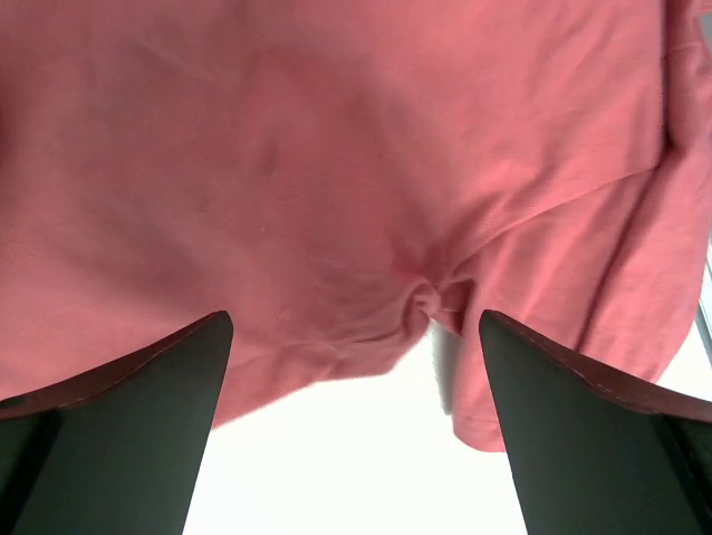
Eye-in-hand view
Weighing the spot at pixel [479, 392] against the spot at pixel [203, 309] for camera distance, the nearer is the spot at pixel [203, 309].
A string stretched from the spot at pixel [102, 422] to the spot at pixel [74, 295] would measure 9.6 cm.
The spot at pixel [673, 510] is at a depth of 6.3 cm.
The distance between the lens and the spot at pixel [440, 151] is 15.0 cm.
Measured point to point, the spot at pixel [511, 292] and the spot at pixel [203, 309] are 12.1 cm apart.
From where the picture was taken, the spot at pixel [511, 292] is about 17.6 cm away.
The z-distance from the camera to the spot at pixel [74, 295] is 15.5 cm.
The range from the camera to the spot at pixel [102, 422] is 7.8 cm.
